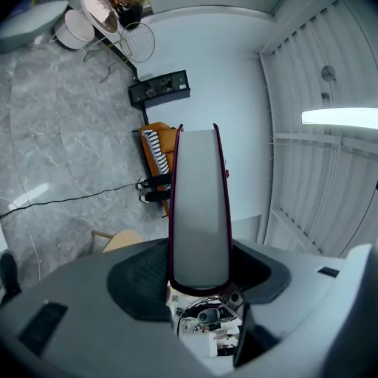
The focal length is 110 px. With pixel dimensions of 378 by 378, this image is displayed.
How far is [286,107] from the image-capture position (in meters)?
1.473

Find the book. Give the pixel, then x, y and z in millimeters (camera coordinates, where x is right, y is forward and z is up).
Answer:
(200, 214), at (9, 87, -20)

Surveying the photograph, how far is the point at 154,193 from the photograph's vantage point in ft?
5.321

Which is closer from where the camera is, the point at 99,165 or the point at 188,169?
the point at 188,169

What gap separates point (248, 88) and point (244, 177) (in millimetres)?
1921

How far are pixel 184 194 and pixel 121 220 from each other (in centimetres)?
135.8

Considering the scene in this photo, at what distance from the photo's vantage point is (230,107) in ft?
5.829

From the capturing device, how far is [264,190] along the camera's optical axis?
250.3cm

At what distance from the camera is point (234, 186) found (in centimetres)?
251.5

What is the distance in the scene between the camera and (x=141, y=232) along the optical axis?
1.486 m

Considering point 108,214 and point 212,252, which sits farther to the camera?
point 108,214

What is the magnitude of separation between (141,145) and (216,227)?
6.646 ft

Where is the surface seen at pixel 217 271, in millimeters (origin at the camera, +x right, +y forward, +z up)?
(21, 73, -64)

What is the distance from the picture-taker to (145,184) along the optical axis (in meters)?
1.539

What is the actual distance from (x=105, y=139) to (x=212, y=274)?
4.785 feet

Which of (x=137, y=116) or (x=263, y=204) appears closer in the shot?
(x=137, y=116)

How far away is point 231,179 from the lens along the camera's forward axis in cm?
244.9

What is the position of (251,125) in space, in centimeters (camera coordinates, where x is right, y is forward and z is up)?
(125.5, 188.2, 132.0)
